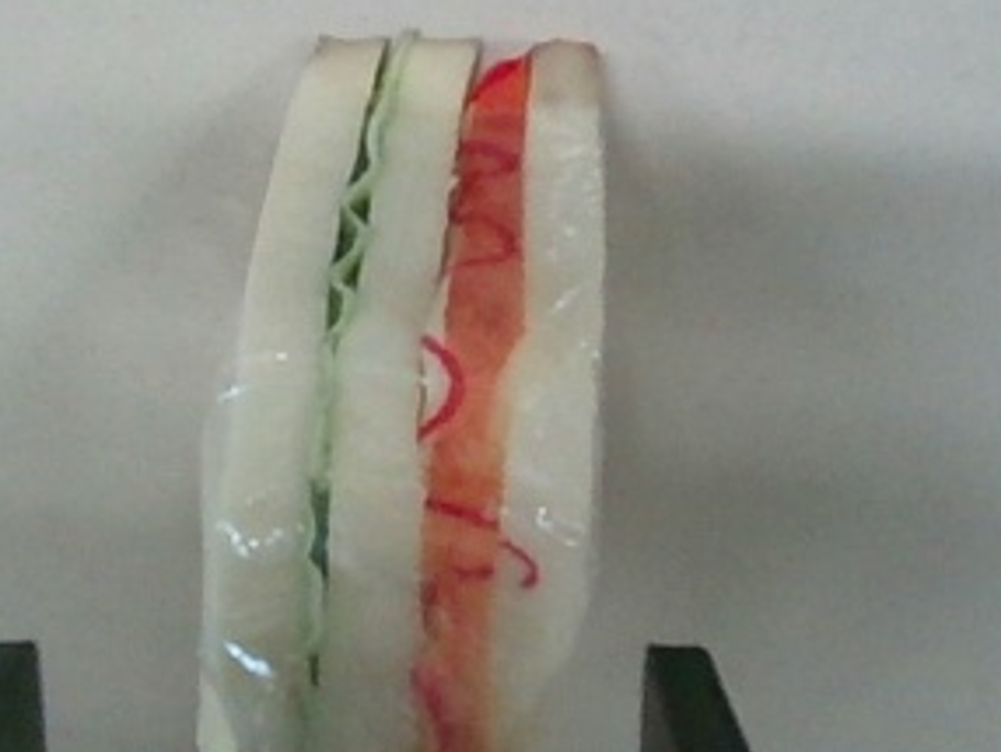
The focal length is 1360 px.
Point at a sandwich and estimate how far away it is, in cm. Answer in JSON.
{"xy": [411, 557], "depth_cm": 15.8}
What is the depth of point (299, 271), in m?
0.17
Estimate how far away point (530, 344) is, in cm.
16.8
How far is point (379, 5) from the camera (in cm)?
21.7
